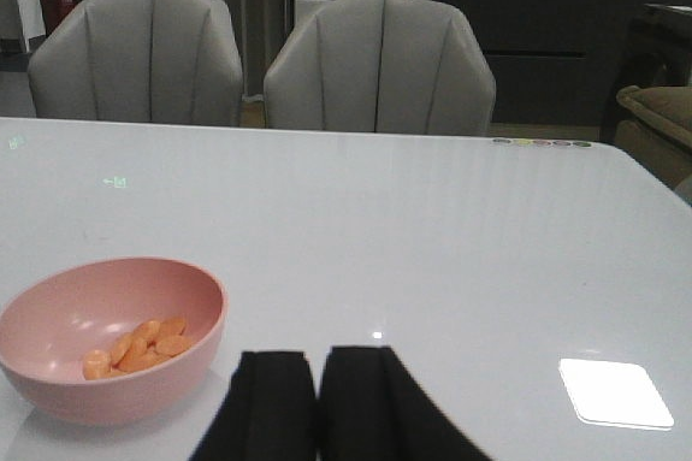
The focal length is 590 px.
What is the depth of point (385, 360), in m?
0.110
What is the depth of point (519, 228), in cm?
60.6
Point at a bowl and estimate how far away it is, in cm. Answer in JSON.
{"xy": [78, 311], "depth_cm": 39.6}
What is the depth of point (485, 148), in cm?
83.6
